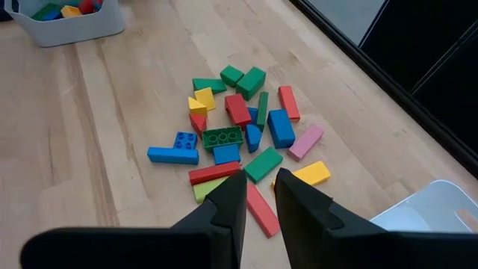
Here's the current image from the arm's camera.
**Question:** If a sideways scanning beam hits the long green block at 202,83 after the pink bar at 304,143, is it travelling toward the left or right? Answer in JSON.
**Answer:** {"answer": "left"}

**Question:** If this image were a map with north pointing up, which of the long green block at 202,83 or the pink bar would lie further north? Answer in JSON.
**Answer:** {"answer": "the long green block"}

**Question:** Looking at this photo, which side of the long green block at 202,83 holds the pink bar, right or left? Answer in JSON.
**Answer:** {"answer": "right"}

